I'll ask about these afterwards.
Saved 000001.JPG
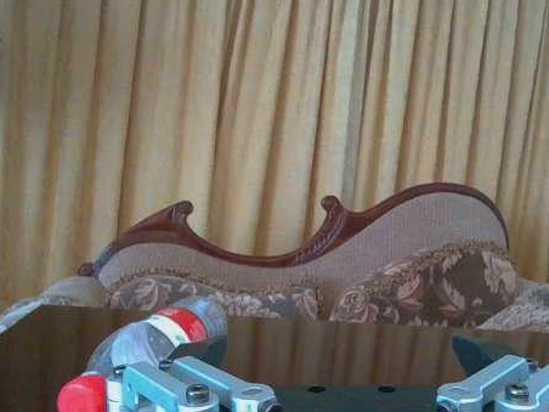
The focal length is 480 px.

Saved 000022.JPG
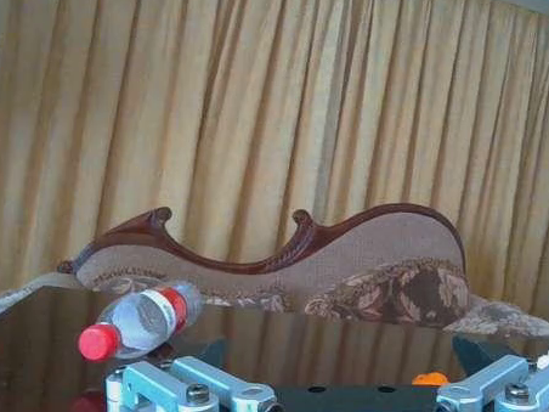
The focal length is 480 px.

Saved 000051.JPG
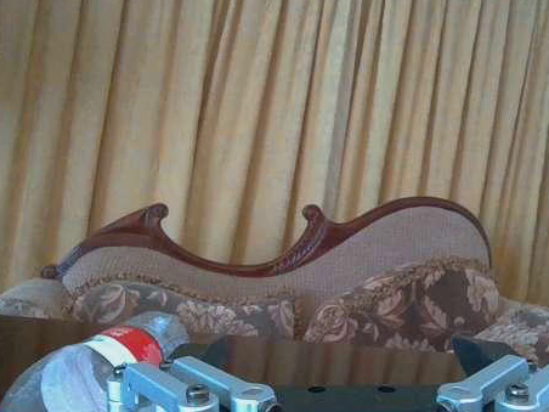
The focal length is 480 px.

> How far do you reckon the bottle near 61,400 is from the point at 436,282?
around 4.9 feet
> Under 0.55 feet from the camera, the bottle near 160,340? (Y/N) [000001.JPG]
N
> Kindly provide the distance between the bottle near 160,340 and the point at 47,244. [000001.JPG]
around 6.9 feet
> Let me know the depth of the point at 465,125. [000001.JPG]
around 8.2 feet
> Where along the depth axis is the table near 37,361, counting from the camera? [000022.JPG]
around 1.5 feet
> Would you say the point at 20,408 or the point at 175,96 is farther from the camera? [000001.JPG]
the point at 175,96
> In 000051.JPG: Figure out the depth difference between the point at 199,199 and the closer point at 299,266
around 1.6 feet
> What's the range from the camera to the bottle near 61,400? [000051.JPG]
around 1.0 feet
